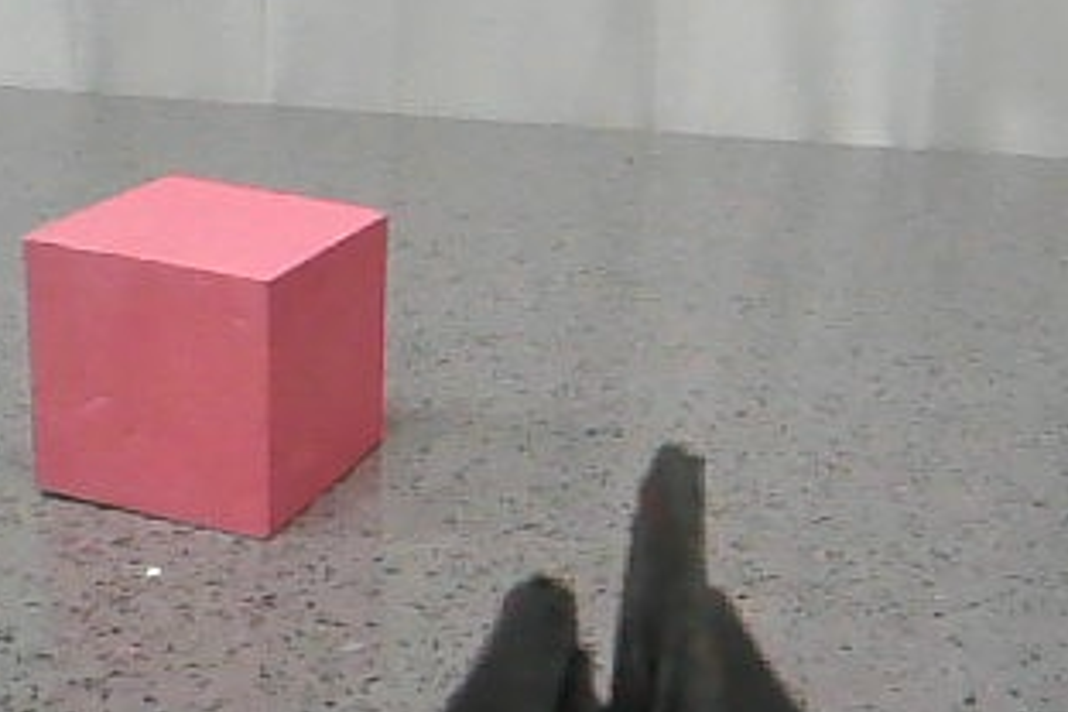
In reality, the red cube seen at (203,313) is 79 millimetres wide.
